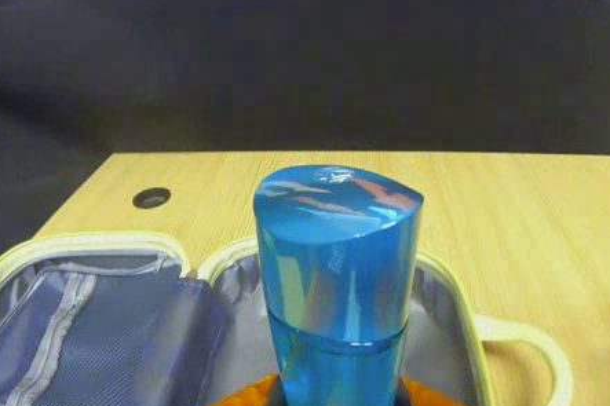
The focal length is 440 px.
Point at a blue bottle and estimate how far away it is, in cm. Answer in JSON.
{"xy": [339, 215], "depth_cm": 9.1}
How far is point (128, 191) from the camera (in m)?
0.652
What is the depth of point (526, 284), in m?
0.454
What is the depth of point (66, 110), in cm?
63.8
